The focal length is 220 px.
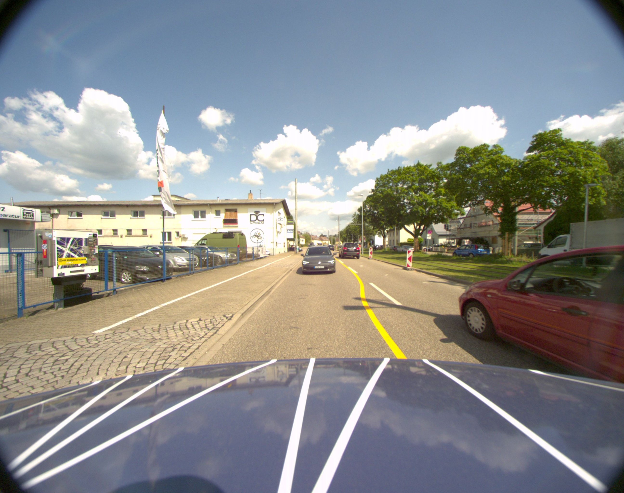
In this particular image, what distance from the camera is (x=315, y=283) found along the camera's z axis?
9.23 meters

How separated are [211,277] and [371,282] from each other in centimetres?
731

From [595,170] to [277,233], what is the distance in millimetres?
28311

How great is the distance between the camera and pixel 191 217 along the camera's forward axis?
100.0 feet

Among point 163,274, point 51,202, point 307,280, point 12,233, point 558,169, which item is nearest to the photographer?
point 163,274

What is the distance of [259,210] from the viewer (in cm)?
3016

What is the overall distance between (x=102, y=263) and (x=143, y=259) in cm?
139

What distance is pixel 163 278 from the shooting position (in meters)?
8.37

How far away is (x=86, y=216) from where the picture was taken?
3083 centimetres

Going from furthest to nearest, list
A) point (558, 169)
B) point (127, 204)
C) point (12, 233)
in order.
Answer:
point (127, 204)
point (558, 169)
point (12, 233)

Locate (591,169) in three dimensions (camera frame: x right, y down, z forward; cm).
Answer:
(1678, -476, 1320)

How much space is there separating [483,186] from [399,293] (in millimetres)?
15518

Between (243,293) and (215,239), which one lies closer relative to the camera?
(243,293)

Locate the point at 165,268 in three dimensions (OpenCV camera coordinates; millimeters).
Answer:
(-5749, 740, 8553)

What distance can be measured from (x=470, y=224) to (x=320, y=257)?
42.8m

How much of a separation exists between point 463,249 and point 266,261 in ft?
68.0

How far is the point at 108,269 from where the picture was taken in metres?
6.18

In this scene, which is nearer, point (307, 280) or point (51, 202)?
point (307, 280)

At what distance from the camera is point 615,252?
37.1 feet

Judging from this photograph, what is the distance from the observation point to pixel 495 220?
1425 inches

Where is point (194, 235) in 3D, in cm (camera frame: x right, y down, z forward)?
(-1657, -194, 3061)

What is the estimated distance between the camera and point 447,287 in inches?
331

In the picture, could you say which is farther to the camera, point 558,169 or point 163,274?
point 558,169
